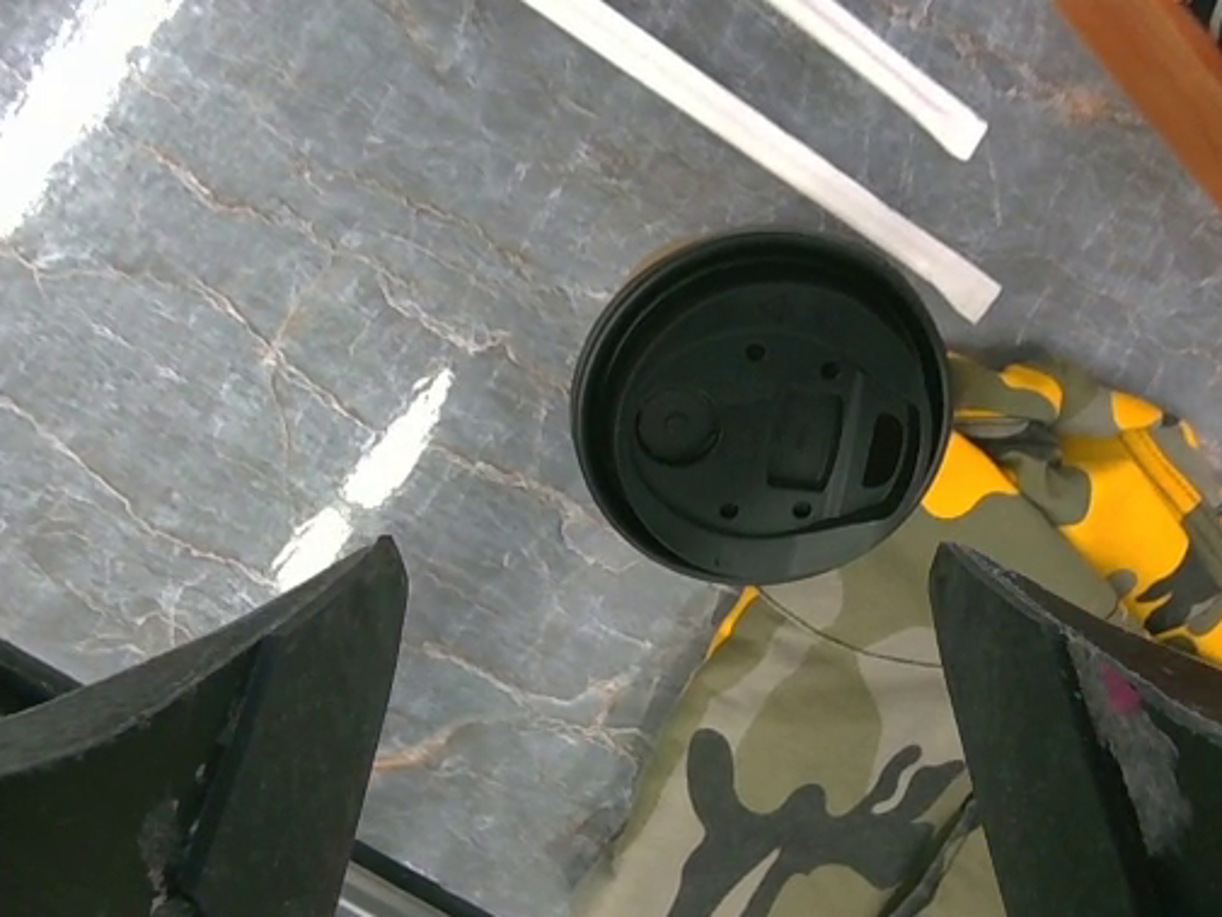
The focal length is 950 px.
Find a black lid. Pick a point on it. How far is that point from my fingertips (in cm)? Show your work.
Where the fingertips would meet: pixel (665, 567), depth: about 14.9 cm
Black lid: pixel (761, 398), depth: about 21.1 cm
Ahead = object depth - fingertip depth = 21.1 - 14.9 = 6.2 cm
Right of the fingertips: about 2.0 cm
Down from the fingertips: about -2.9 cm
Total distance = sqrt(ahead^2 + right^2 + down^2) = sqrt(6.2^2 + 2.0^2 + (-2.9)^2) = 7.1 cm
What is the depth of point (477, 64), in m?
0.275
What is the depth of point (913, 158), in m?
0.301
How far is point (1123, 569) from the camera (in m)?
0.347
